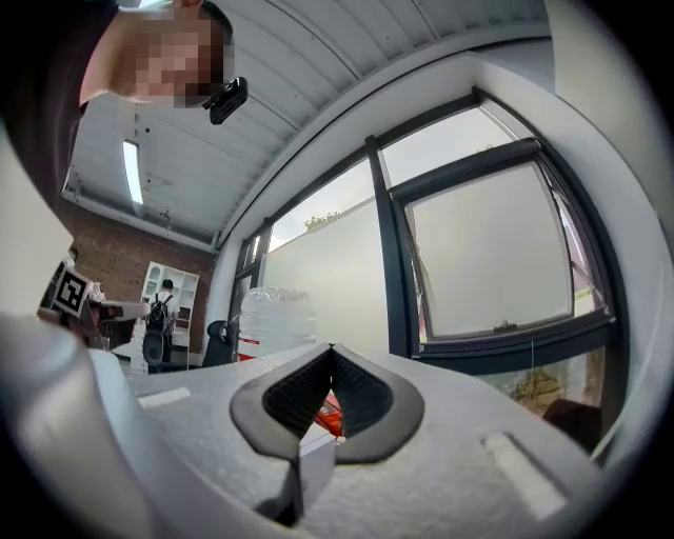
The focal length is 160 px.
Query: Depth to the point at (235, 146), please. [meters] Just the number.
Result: 1.310
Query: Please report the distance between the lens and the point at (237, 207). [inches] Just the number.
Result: 80.6
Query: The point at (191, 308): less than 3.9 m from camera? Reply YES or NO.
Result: YES.
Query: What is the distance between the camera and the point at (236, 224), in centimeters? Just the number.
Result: 231.3
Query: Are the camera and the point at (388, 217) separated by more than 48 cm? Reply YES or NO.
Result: YES.
